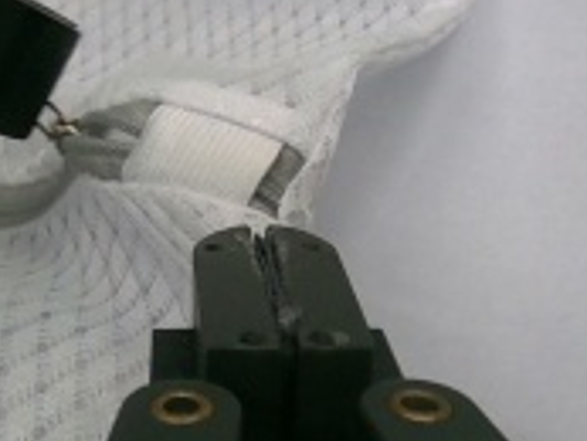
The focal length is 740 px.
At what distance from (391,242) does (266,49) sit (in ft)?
0.242

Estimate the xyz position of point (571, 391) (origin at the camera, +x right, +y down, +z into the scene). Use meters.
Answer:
(0.056, 0.035, 0.154)

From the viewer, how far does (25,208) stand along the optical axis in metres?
0.169

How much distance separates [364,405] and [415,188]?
0.121m

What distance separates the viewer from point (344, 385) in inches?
3.07

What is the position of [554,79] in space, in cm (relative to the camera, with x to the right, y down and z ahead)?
(7.2, -3.9, 21.8)

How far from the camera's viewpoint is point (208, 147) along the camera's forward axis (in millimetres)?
132

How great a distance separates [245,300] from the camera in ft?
0.286

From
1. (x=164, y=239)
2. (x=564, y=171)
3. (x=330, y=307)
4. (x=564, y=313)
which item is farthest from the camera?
(x=564, y=171)

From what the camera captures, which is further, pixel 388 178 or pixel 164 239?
pixel 388 178

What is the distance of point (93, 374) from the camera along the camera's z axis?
0.132 meters

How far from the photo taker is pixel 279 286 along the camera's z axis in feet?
0.303

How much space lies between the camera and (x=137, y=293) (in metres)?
0.141

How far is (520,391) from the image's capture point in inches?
6.02

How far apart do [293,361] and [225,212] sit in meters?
0.051

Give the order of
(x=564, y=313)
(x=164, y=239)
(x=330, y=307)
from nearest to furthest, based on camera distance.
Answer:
(x=330, y=307) < (x=164, y=239) < (x=564, y=313)

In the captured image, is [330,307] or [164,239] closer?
[330,307]

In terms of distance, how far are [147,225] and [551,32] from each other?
0.501 ft

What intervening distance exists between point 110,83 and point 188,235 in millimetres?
94

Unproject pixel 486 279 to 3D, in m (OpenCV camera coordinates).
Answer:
(0.043, 0.014, 0.171)

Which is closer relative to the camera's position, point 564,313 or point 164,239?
point 164,239

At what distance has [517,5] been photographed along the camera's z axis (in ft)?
0.792
